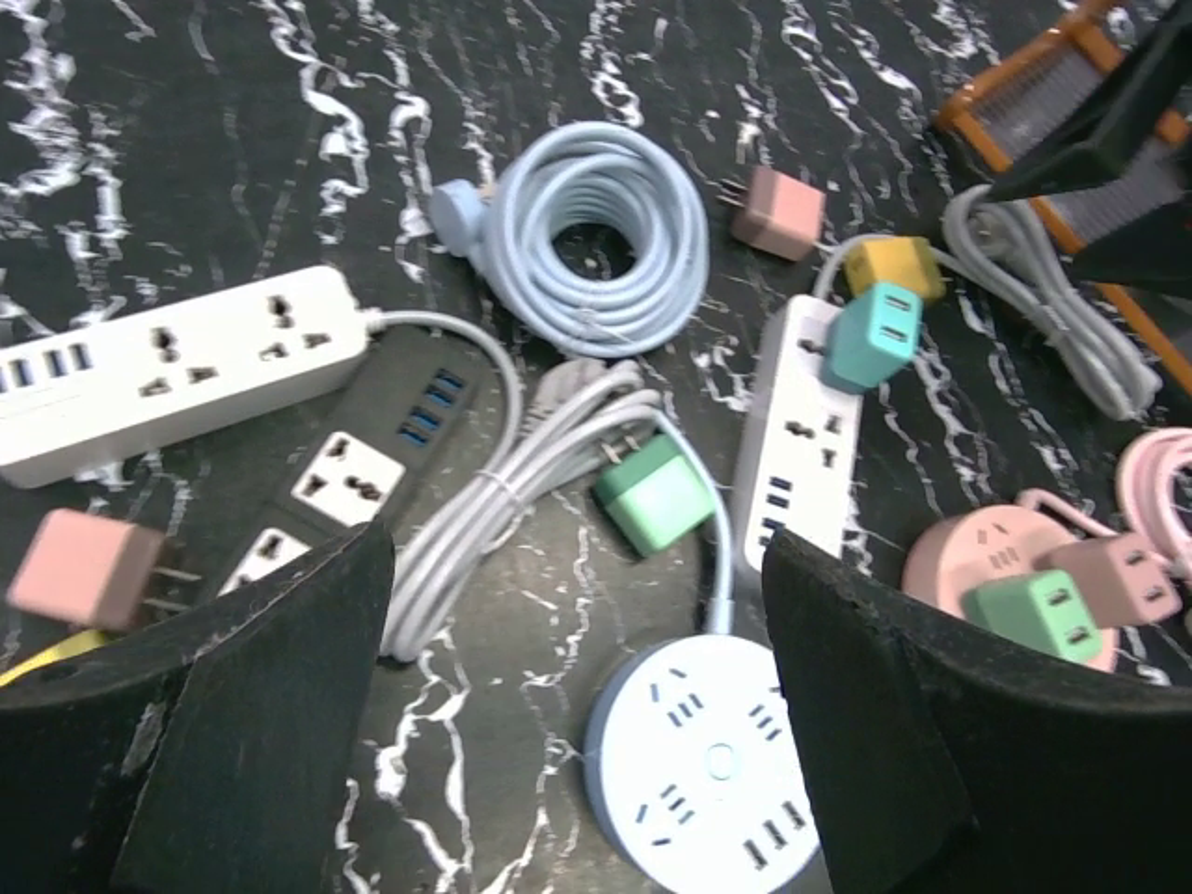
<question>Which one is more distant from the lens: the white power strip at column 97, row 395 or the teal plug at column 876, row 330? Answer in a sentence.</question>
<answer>When the white power strip at column 97, row 395 and the teal plug at column 876, row 330 are compared by camera distance, the farther is the teal plug.</answer>
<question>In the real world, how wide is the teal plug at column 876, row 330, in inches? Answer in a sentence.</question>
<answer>Side to side, the width of the teal plug at column 876, row 330 is about 1.8 inches.</answer>
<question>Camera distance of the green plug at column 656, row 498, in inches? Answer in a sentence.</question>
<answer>The depth of the green plug at column 656, row 498 is 13.5 inches.</answer>
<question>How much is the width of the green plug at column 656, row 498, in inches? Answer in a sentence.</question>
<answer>The real-world width of the green plug at column 656, row 498 is close to 1.8 inches.</answer>
